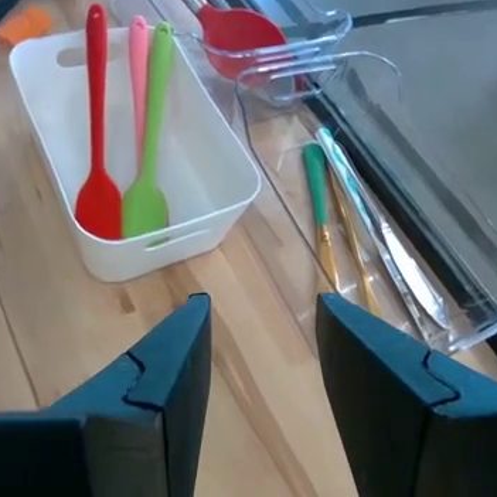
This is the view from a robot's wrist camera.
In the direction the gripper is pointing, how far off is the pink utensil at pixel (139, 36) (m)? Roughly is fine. around 0.33 m
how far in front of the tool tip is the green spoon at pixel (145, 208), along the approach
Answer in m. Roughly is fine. around 0.26 m
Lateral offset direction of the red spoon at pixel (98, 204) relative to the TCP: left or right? left
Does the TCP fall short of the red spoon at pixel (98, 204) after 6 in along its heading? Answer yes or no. yes
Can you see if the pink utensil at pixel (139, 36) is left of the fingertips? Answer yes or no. yes
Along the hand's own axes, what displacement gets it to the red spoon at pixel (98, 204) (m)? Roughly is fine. left 0.11 m, down 0.05 m and forward 0.25 m
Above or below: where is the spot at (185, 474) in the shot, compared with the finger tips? below
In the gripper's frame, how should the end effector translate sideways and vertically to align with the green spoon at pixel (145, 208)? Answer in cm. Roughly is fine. left 8 cm and down 5 cm
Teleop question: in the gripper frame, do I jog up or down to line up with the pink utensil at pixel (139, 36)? up
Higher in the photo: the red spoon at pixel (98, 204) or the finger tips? the red spoon at pixel (98, 204)
